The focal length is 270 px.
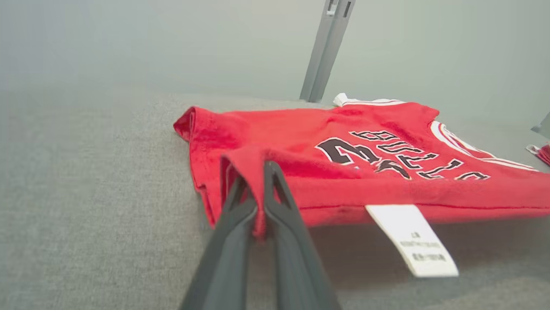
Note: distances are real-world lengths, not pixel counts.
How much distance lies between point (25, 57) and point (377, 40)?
87.7cm

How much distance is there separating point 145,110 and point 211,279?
1.051 feet

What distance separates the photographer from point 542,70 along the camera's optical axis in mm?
918

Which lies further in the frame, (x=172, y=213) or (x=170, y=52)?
(x=170, y=52)

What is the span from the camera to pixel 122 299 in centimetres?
15.4

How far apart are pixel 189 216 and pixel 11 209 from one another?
13.8 cm

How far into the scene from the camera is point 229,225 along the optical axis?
0.074 m

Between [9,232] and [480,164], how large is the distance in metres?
0.441

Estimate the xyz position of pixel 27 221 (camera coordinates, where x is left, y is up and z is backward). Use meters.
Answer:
(0.183, -0.050, -0.176)

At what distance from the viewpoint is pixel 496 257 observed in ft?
0.804

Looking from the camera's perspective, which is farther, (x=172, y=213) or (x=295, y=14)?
(x=295, y=14)

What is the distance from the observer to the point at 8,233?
167mm

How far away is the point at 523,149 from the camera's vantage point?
460mm

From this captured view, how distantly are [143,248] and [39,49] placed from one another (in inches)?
25.55

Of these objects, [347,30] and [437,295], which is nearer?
[437,295]

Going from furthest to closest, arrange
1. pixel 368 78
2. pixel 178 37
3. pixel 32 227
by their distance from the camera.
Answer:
1. pixel 368 78
2. pixel 178 37
3. pixel 32 227

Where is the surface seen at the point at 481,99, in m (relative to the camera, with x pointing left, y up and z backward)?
(-0.700, 0.188, -0.936)

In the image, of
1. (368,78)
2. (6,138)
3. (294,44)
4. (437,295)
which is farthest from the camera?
(368,78)

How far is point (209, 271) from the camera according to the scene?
6.2 centimetres

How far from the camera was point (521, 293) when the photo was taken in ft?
0.729

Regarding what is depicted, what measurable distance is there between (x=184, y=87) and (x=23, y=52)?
367 mm

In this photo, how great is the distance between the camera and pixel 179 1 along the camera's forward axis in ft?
1.855

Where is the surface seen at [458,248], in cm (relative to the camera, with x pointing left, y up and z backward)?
(-16.2, -8.3, -24.4)
